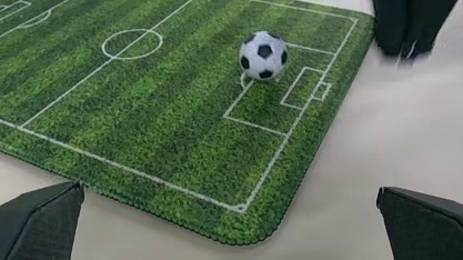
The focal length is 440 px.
the soccer ball camera distance ... 8 in
